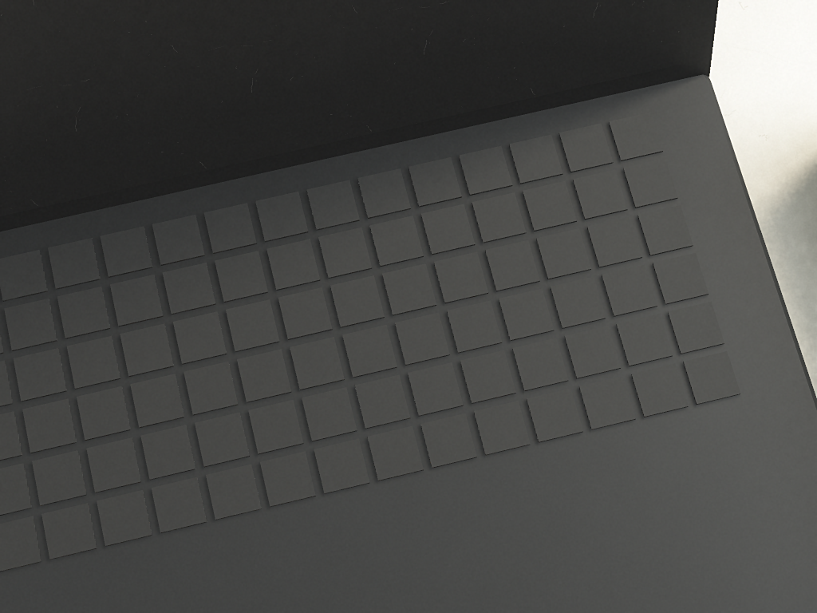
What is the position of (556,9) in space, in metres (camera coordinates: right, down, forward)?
(0.051, -0.102, 0.607)

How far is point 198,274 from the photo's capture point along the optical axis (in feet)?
2.058

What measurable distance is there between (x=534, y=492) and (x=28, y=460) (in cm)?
17.4

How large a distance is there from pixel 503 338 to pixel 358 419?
0.193ft

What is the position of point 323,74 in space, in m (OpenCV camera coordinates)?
(-0.029, -0.080, 0.606)

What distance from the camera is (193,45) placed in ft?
1.902

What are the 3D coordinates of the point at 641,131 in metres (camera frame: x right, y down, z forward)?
(0.085, -0.064, 0.646)

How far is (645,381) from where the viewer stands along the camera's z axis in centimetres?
61.5

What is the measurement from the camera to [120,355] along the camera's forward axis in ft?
2.029

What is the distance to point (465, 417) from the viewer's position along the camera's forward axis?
0.611 m

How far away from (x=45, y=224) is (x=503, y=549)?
20.1 centimetres

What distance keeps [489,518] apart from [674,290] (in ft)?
0.348

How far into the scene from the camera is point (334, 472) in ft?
1.982

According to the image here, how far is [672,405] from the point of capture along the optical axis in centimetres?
61.3

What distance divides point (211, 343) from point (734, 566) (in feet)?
0.642

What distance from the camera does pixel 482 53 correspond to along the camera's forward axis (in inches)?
24.25

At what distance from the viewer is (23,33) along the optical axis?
21.97 inches

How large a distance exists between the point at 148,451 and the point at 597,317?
0.164 meters
